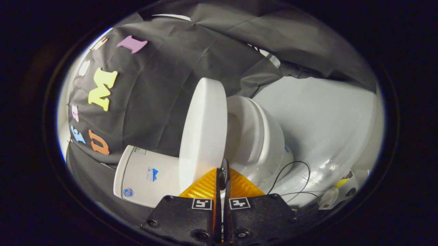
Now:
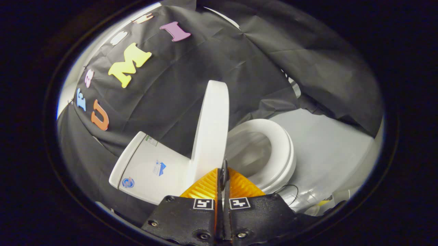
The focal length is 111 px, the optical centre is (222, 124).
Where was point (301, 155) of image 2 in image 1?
[299, 126]
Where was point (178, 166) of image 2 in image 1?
[171, 168]
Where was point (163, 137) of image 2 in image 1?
[159, 143]
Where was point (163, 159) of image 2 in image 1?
[154, 165]
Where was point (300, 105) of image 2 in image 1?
[283, 73]
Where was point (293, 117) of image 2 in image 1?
[279, 86]
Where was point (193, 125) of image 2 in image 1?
[182, 124]
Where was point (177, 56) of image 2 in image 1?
[141, 65]
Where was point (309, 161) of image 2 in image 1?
[311, 132]
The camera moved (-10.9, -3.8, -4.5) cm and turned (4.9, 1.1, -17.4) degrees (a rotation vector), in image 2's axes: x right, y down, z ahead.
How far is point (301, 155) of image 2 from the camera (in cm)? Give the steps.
In image 1: (299, 126)
Lens distortion: too large to triangulate
Depth ≈ 48.0 cm
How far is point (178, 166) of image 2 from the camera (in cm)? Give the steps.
In image 1: (171, 168)
Lens distortion: too large to triangulate
Depth ≈ 46.5 cm
